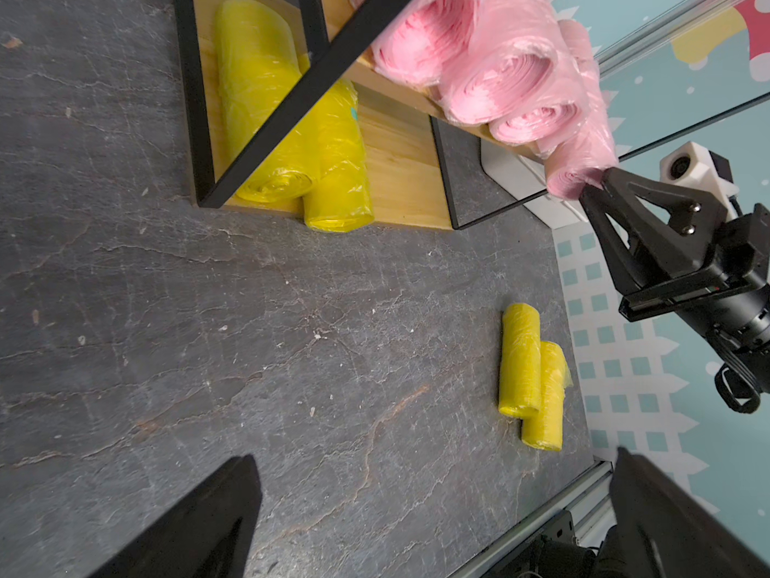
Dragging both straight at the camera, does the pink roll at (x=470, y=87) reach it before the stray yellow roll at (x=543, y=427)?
yes

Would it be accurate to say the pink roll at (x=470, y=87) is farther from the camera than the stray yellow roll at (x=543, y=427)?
no

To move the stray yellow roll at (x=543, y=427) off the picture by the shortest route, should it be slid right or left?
right

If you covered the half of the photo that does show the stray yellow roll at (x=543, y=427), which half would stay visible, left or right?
left

